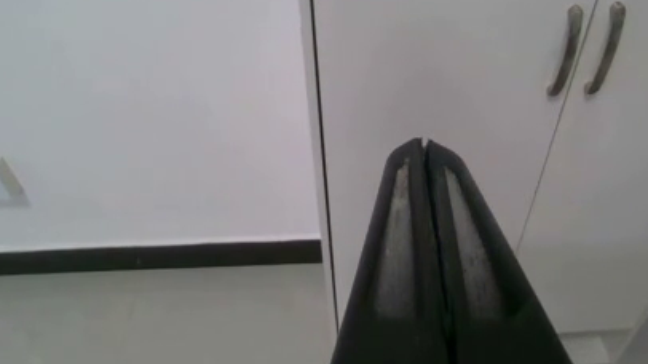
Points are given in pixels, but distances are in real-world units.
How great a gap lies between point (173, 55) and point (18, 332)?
1.977 feet

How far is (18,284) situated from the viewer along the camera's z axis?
1.04 meters

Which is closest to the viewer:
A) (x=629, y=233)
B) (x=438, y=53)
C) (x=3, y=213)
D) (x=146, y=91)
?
(x=438, y=53)

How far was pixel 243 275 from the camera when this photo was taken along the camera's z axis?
3.335 ft

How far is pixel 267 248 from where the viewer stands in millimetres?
994

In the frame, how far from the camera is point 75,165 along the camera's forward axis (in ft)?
2.84

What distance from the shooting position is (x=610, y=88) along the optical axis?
0.45 meters

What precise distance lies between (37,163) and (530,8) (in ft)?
2.53

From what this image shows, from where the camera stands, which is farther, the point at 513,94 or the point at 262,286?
the point at 262,286

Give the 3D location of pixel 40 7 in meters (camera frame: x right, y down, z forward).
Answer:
(-0.345, -0.215, 0.681)

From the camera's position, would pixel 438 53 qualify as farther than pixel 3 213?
No

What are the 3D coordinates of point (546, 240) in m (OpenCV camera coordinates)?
(0.266, 0.070, 0.602)

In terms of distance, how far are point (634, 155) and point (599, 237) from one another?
13.4 cm

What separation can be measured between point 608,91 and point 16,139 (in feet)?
2.65

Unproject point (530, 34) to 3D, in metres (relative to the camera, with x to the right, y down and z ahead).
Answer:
(0.168, -0.121, 0.410)

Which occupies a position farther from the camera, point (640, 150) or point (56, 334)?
point (56, 334)

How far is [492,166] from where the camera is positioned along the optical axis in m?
0.51

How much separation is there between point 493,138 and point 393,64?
134mm

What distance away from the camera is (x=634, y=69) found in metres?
0.43

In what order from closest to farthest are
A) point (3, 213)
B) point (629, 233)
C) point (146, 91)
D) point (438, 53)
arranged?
point (438, 53)
point (629, 233)
point (146, 91)
point (3, 213)

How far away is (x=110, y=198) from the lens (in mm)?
918

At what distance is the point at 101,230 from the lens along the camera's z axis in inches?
38.36

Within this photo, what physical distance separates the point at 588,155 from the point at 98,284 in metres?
0.89
